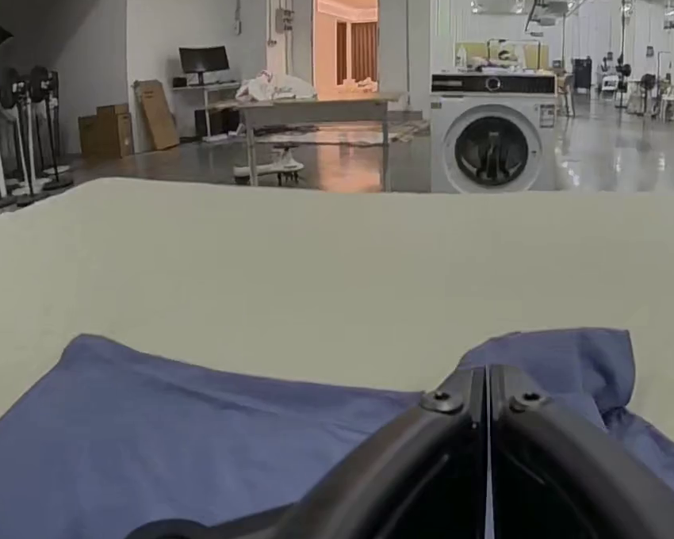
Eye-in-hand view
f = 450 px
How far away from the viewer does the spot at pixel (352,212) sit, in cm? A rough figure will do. 94
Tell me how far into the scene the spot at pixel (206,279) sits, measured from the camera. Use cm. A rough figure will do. 69
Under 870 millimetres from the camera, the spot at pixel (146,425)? Yep.
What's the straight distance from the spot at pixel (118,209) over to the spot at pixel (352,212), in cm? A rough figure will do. 60
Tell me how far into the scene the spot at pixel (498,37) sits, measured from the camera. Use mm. 6934
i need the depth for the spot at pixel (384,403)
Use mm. 399
